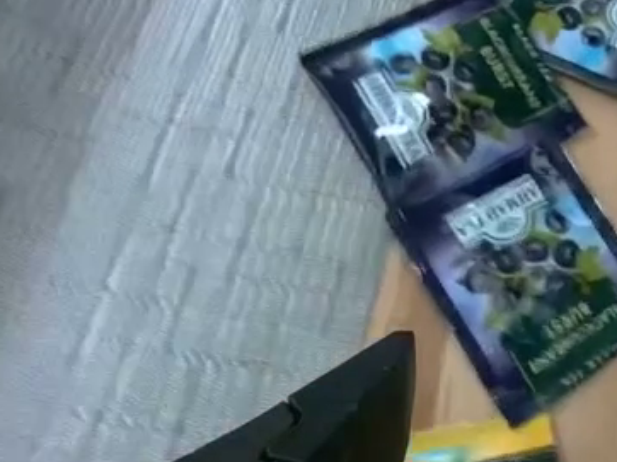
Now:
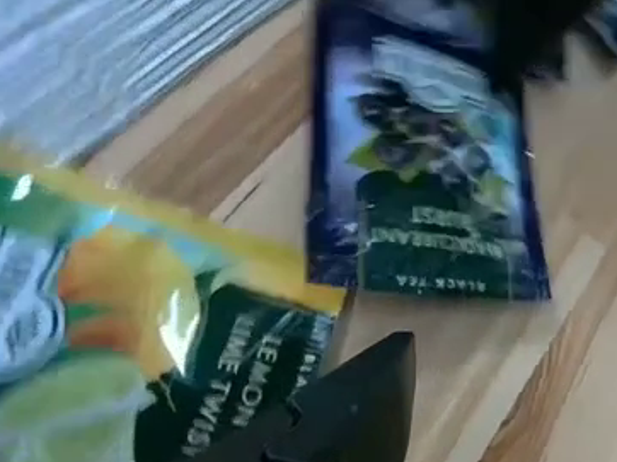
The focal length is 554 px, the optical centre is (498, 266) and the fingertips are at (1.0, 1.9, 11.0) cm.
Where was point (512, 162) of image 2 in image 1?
[588, 224]
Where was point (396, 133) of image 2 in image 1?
[503, 282]
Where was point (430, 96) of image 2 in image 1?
[508, 231]
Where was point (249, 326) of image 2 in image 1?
out of view
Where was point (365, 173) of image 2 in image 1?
[500, 329]
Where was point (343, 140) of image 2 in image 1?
[473, 317]
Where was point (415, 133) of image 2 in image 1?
[514, 272]
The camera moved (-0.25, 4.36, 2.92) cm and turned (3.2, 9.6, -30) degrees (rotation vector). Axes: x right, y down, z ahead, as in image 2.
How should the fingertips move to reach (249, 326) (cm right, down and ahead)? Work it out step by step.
Match in image 1: out of view, so can't triangulate
Depth by eye ≈ 12.0 cm
Right of the camera = (x - centre x) * depth / focal length = (249 - 498) * 12.0 / 554 = -5.4 cm
Down from the camera = (y - centre y) * depth / focal length = (326 - 266) * 12.0 / 554 = 1.3 cm
From the fingertips = (right, down, depth) - fingertips = (-5.4, 1.3, 12.0) - (1.0, 1.9, 11.0) = (-6.4, -0.6, 1.0) cm
Between the fingers? no
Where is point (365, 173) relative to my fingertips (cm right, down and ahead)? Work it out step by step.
Match in image 1: (500, 329)
Lens distortion: small
With the camera's turn undone = (500, 329) rotated by (-3.2, -9.6, 30) degrees = (369, 329)
Parallax in y = 329 - 173 = 156 px
Pixels from centre = 329 - 266 = 63 px
Depth = (focal length * move down - pixels from centre * move ahead) / parallax = (554 * 4.36 - 63 * 2.92) / 156 = (2415.44 - 183.96) / 156 = 2231.48 / 156 = 14.3 cm
Right of the camera = (x - centre x) * depth / focal length = (365 - 498) * 14.3 / 554 = -3.4 cm
Down from the camera = (y - centre y) * depth / focal length = (173 - 266) * 14.3 / 554 = -2.4 cm
From the fingertips = (right, down, depth) - fingertips = (-3.4, -2.4, 14.3) - (1.0, 1.9, 11.0) = (-4.4, -4.3, 3.3) cm
Between the fingers? no
